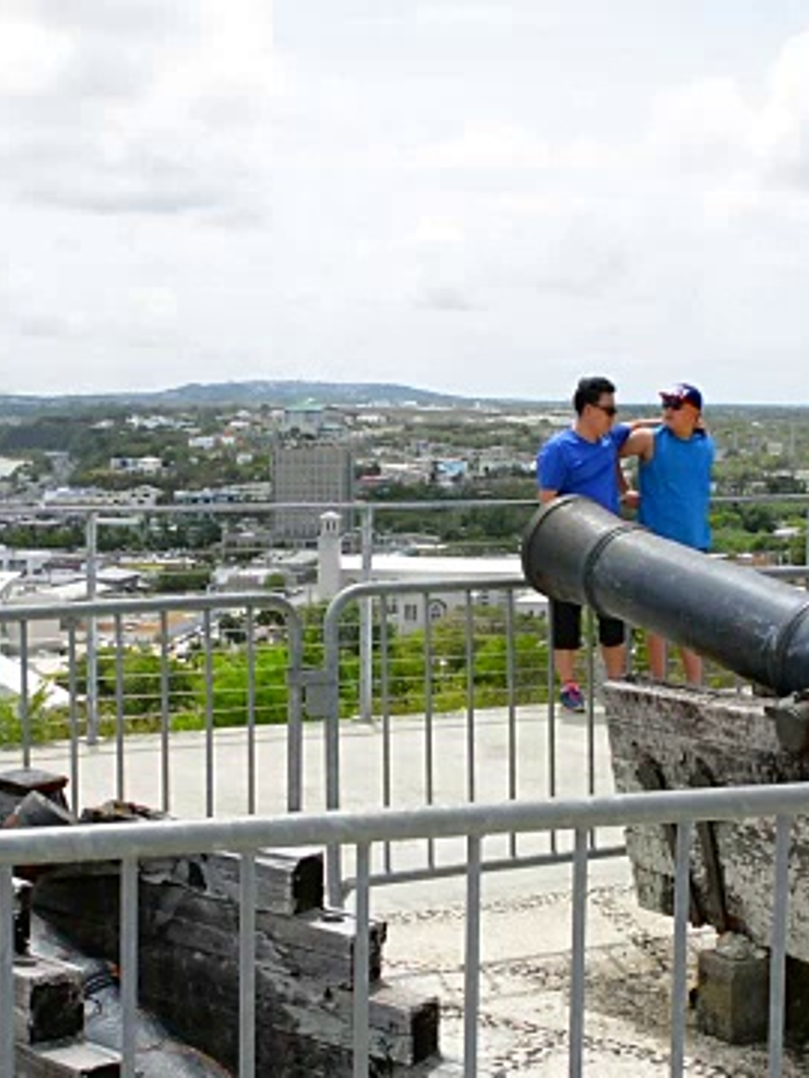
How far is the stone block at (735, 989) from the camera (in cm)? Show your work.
Opposite edges: (731, 933), (731, 1045)
Physical size: about 34.0 cm
Size in the image = 1045 - 933 = 112 px
Focal length: about 1940 px
Depth = focal length * physical size / size in the image = 1940 * 34.0 / 112 = 588.9 cm
